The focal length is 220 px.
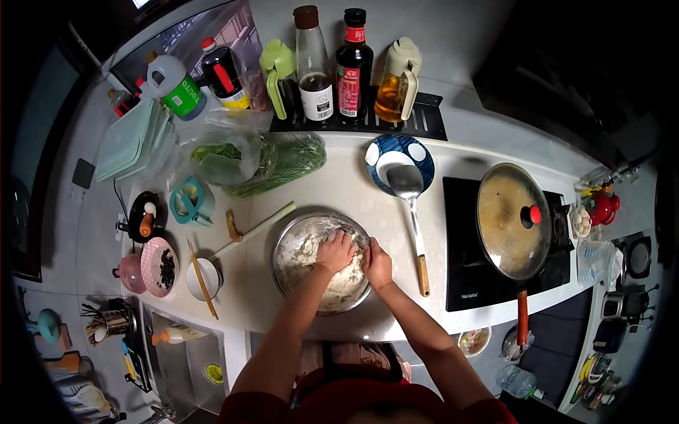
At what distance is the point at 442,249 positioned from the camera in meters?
0.605

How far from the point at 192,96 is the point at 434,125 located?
0.694 meters

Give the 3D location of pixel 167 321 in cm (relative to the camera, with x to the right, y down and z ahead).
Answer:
(-67.8, 42.6, 57.2)

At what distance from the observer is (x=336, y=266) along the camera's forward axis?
0.550 meters

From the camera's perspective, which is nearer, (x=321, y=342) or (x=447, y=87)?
(x=447, y=87)

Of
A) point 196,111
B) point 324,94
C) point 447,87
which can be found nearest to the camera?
point 324,94

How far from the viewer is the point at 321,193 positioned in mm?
648

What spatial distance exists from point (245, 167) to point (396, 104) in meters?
0.360

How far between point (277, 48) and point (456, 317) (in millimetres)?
819

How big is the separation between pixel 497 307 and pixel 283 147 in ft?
2.899

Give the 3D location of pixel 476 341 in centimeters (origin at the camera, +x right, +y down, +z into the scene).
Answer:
(91.1, 84.9, 104.2)

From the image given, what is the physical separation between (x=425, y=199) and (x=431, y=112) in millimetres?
286

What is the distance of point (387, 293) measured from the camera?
46.9cm

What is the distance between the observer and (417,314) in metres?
0.402

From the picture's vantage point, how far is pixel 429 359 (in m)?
0.328

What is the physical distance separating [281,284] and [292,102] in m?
0.438

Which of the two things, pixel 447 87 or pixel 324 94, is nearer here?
pixel 324 94

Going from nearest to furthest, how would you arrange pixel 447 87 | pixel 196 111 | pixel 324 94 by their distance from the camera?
pixel 324 94
pixel 447 87
pixel 196 111

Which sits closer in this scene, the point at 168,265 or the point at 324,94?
the point at 324,94

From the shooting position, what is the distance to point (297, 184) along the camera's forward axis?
0.645 meters

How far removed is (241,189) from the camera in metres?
0.617

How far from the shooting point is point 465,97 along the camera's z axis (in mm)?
426

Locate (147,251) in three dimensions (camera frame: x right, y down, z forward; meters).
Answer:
(-0.687, 0.135, 0.542)
